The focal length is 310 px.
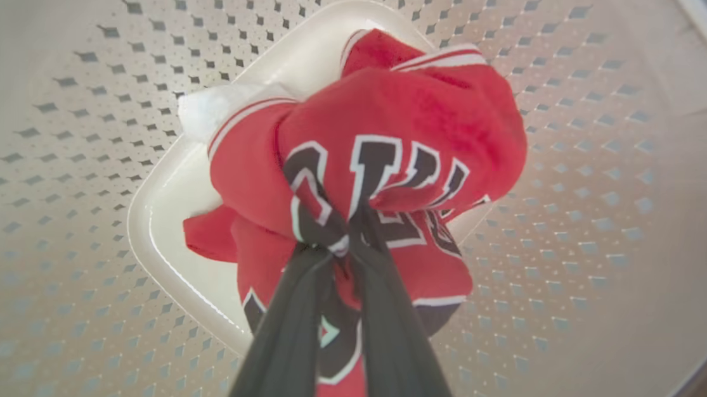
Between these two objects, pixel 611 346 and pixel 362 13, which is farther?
pixel 362 13

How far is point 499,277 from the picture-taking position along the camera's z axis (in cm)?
19.1

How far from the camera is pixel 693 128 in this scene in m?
0.117

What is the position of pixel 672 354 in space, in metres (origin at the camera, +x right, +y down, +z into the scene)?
(0.113, 0.056, 0.108)

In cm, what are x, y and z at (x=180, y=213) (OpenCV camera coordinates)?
(-12.7, 1.1, 22.7)

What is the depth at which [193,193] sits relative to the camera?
0.740 ft

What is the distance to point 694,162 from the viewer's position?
0.121 metres

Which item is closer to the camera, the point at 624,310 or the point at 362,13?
the point at 624,310

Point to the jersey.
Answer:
[389,133]

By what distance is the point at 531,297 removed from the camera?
6.55 inches

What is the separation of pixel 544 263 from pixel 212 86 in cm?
22.2

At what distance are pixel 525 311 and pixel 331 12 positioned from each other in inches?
8.23

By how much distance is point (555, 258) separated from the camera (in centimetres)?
17.0

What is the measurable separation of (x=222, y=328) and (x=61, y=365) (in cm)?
10.3

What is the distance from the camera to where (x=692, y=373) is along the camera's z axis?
0.101m

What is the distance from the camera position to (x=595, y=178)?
16.6cm

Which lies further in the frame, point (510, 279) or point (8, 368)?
point (510, 279)

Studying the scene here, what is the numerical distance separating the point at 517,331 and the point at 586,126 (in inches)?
4.41
